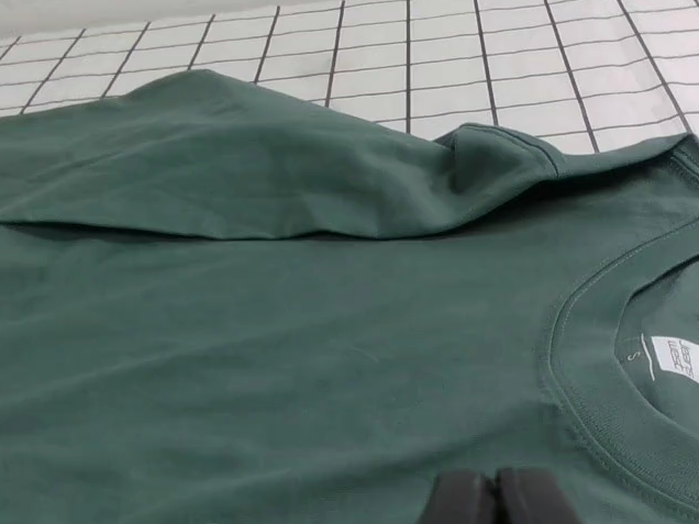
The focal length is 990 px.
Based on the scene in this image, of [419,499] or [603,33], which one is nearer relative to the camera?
[419,499]

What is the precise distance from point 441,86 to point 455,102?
0.086ft

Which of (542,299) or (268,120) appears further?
(268,120)

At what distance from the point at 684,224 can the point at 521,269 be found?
0.078m

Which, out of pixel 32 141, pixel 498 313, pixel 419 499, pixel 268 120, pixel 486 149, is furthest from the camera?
pixel 32 141

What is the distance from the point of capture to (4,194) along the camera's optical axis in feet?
1.803

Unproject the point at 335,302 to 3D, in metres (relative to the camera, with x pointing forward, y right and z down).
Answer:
(0.426, -0.006, 0.017)

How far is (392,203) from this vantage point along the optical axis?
0.477 m

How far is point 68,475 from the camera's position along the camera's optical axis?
1.190 feet

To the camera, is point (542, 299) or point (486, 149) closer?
point (542, 299)

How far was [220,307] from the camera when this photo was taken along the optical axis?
0.437 m

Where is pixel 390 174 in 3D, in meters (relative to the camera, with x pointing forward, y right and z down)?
(0.488, 0.020, -0.043)

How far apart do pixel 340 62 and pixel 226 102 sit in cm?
11.2

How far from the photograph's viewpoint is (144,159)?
0.514 m

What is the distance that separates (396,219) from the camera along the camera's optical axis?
47.1 centimetres

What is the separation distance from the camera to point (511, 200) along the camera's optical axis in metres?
0.475

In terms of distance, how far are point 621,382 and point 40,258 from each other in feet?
0.925

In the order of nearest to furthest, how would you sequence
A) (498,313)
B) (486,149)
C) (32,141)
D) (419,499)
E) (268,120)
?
1. (419,499)
2. (498,313)
3. (486,149)
4. (268,120)
5. (32,141)

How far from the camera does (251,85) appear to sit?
0.599 meters

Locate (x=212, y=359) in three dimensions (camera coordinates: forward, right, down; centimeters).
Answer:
(40.5, -5.4, 3.9)

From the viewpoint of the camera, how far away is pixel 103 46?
0.738m

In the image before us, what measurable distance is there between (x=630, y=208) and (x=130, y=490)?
0.250 meters

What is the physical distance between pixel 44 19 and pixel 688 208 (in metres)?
0.537
